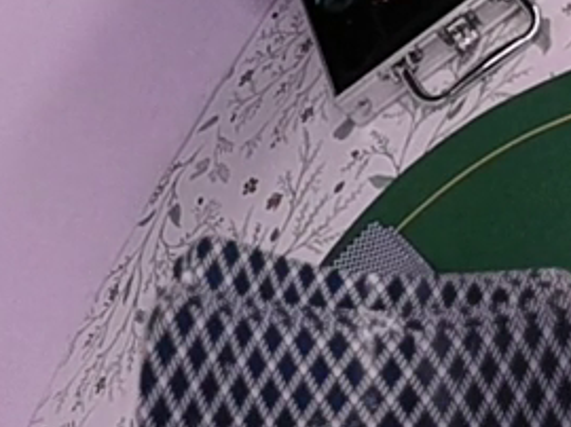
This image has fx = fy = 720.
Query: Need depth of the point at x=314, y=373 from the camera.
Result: 73 millimetres, roughly.
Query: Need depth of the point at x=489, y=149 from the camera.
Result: 424 millimetres, roughly.
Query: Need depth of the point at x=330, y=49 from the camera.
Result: 545 millimetres, roughly.
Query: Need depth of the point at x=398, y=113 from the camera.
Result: 502 millimetres, roughly.
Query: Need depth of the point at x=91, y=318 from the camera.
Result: 655 millimetres, roughly.
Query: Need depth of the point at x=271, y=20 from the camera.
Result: 707 millimetres, roughly.
